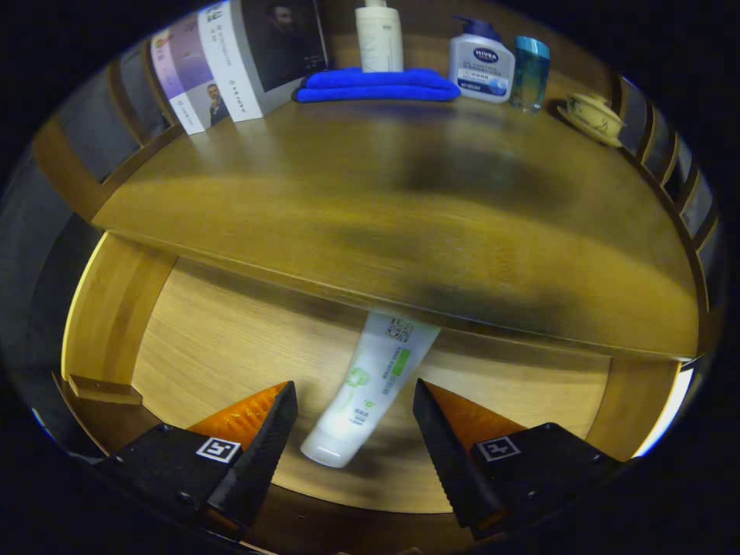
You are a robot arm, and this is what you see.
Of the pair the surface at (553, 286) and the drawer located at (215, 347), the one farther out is the drawer located at (215, 347).
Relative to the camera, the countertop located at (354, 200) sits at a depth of 97 millimeters.
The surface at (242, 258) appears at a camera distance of 85 millimeters.
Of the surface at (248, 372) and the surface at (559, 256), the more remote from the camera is the surface at (248, 372).
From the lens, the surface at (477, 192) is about 98 millimeters away.
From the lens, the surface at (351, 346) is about 172 millimeters away.
